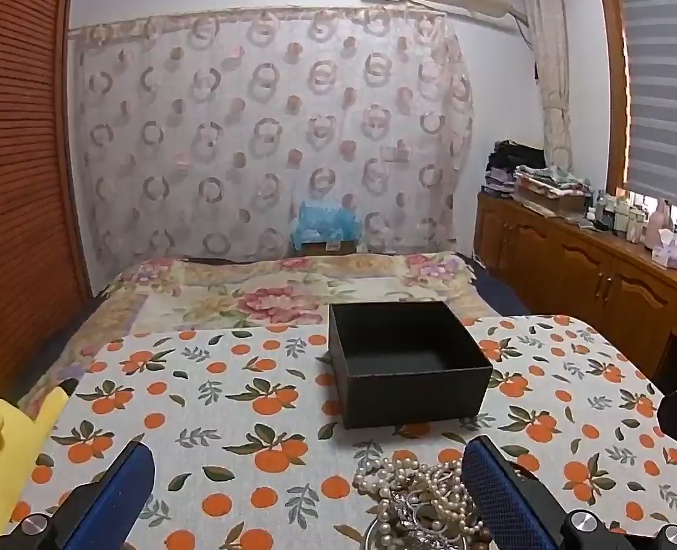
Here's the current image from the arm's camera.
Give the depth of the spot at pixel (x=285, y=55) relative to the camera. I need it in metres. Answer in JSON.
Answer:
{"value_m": 1.88}
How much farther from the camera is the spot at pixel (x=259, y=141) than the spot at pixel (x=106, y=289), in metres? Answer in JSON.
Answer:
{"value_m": 0.79}
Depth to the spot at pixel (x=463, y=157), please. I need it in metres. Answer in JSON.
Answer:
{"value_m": 2.21}
